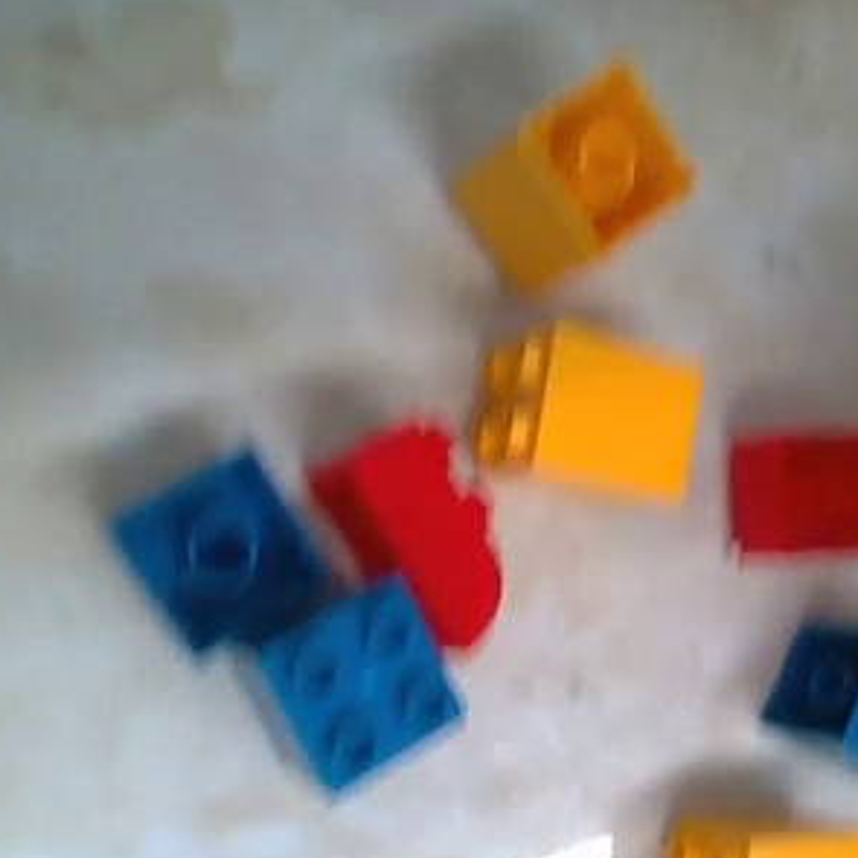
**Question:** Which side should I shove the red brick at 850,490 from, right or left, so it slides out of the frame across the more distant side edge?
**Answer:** right

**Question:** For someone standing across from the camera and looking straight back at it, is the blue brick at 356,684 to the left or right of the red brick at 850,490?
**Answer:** right

